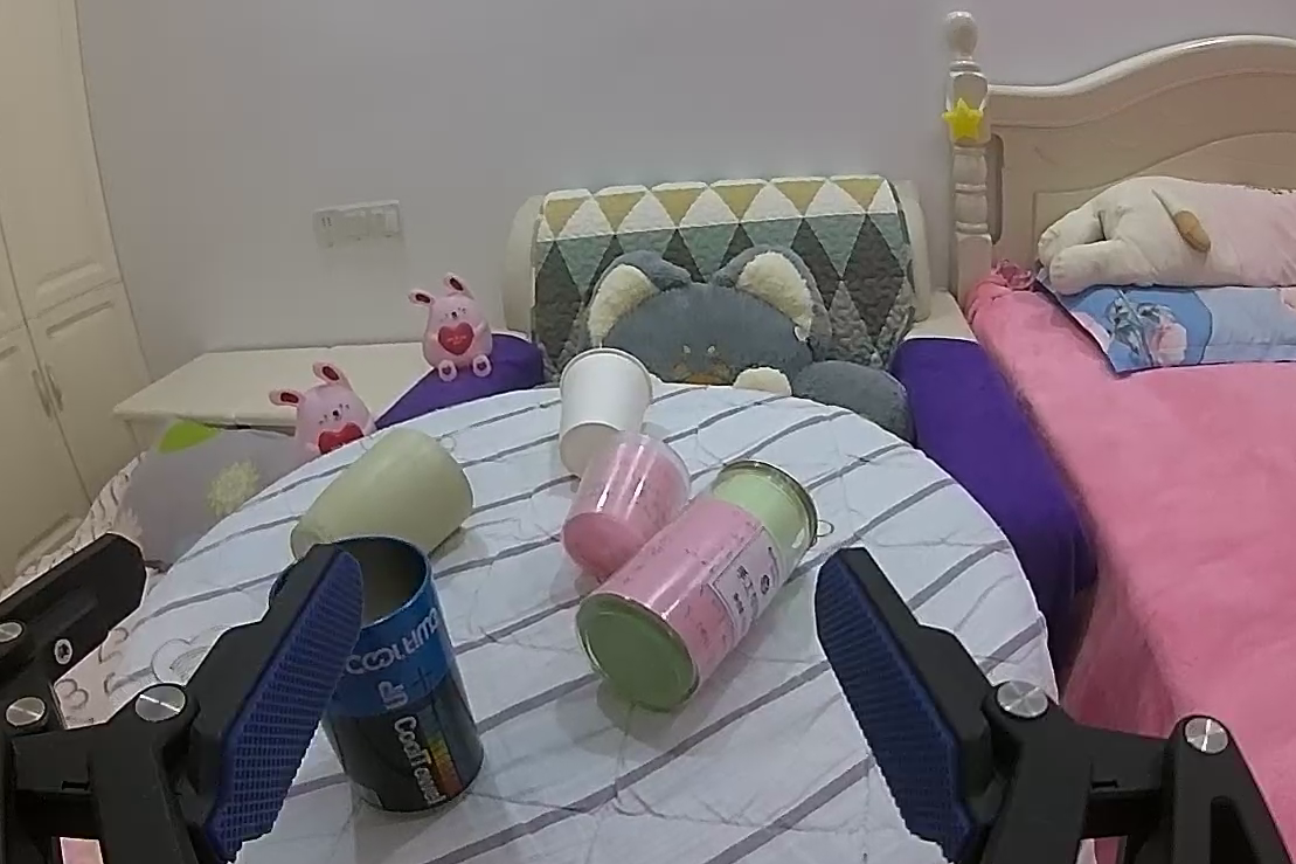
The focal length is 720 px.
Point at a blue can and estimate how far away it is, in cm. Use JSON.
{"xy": [400, 723], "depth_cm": 23.9}
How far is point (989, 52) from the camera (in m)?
1.055
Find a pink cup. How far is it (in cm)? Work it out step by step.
Pixel: (633, 485)
Opposite edges: (567, 552), (669, 450)
Span in pixels = √((669 - 567)² + (552 - 450)²) = 144 px
Actual span ≈ 8.2 cm
Distance = focal length · actual span / span in pixels = 720 · 8.2 / 144 = 41.0 cm
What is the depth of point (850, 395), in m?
0.933
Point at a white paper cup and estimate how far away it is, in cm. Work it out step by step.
Pixel: (601, 385)
Opposite edges: (561, 410), (645, 413)
Span in pixels = √((645 - 561)² + (413 - 410)²) = 84 px
Actual span ≈ 6.0 cm
Distance = focal length · actual span / span in pixels = 720 · 6.0 / 84 = 51.4 cm
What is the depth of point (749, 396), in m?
0.595
